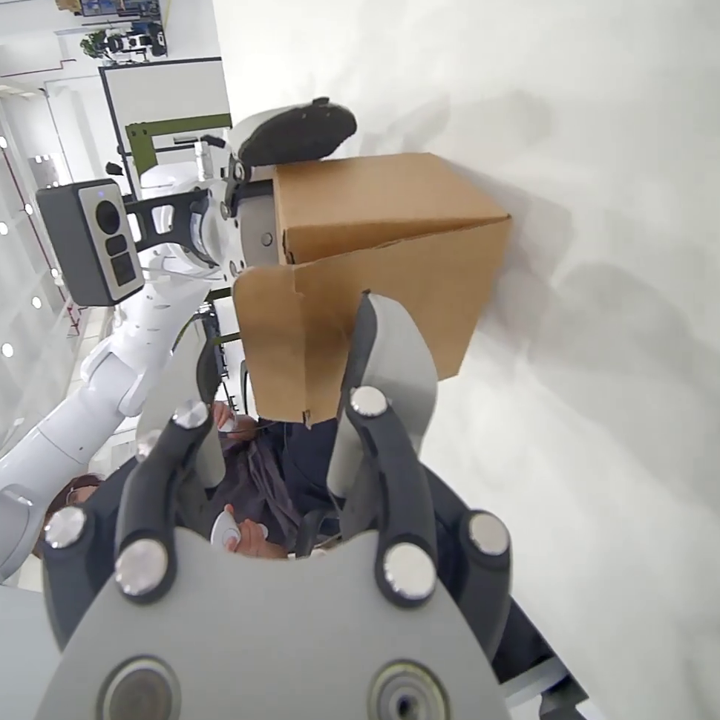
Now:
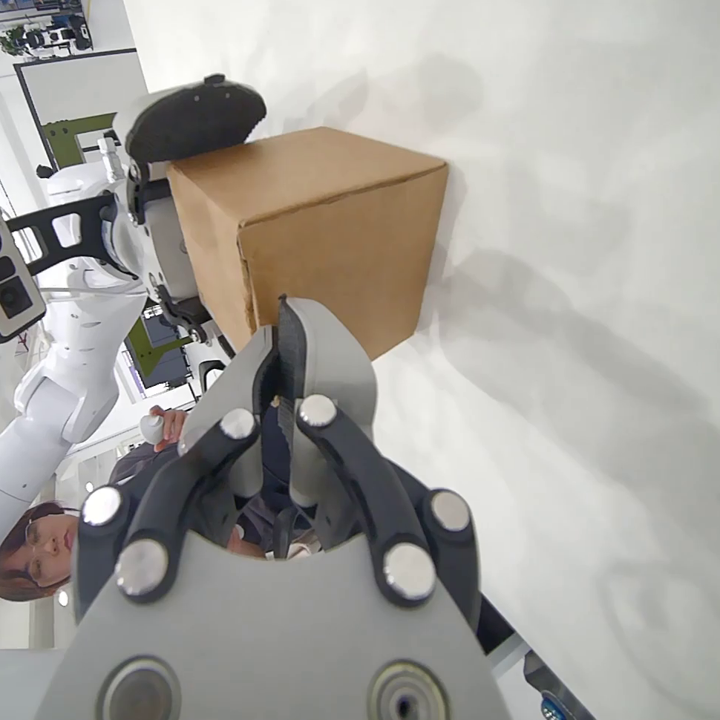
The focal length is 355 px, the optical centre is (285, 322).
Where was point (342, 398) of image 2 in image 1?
moved
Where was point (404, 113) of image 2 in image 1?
[481, 135]
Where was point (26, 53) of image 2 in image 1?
[105, 56]
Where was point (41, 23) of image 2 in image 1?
[122, 29]
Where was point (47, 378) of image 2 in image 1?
[112, 353]
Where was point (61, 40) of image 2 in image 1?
[138, 46]
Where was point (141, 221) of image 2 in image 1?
[233, 215]
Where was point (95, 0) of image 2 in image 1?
[173, 9]
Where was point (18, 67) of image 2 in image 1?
[102, 69]
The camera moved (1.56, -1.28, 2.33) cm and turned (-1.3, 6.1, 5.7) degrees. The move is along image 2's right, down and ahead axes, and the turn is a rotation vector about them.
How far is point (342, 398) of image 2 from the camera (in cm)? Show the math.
Match in image 1: it moved, so can't triangulate
Depth by eye ≈ 9.1 cm
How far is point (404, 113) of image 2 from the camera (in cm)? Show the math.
Match in image 1: (481, 135)
Lens distortion: too large to triangulate
Depth by eye ≈ 12.8 cm
